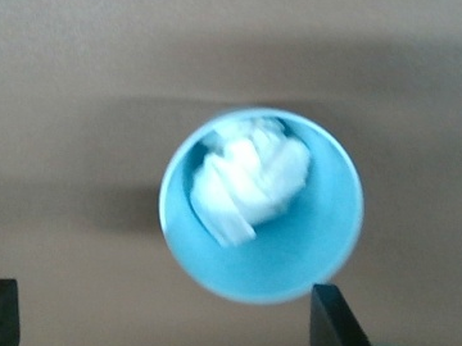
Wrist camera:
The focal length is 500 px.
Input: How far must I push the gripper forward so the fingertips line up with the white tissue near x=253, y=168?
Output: 2.6 in.
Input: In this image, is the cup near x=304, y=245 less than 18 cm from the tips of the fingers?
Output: Yes.
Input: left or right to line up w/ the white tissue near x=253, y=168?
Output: Right.
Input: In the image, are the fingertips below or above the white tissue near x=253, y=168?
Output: Below.
